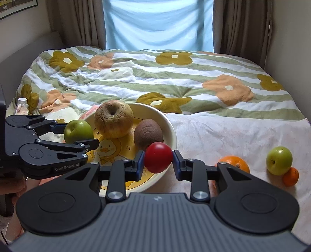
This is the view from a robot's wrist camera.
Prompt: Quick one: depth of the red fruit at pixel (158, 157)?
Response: 5 in

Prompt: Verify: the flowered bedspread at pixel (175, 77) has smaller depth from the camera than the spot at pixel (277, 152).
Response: No

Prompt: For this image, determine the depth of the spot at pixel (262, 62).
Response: 41 in

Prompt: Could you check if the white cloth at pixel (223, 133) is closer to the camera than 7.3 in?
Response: No

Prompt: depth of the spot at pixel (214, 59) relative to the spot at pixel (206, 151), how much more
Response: 27 in

